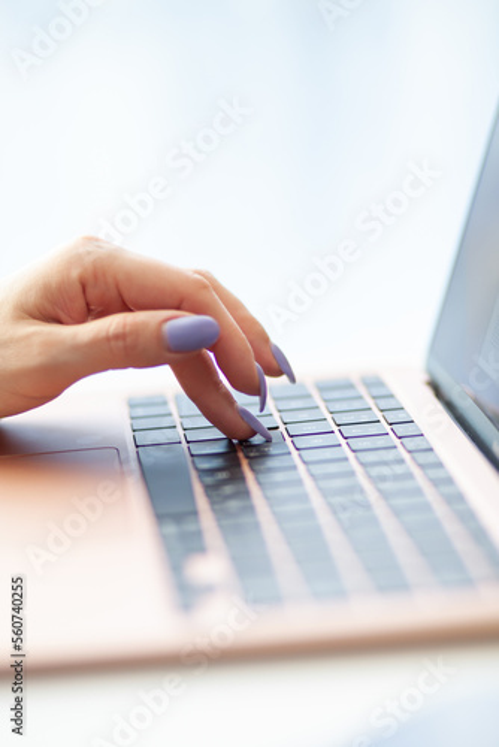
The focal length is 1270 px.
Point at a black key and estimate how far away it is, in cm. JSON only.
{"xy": [168, 478], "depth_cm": 50.7}
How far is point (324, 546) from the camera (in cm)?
45.7
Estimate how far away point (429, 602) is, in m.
0.430
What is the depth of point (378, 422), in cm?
55.2
